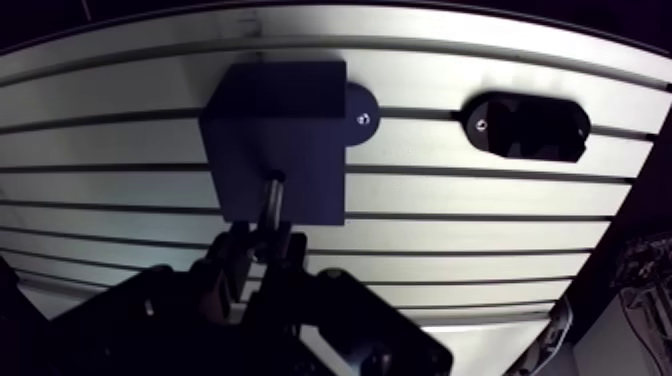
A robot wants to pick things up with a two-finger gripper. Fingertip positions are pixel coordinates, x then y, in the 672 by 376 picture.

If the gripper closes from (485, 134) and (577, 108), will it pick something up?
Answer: No

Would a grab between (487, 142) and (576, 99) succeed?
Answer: No

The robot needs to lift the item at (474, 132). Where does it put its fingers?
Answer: [[528, 162], [536, 73]]

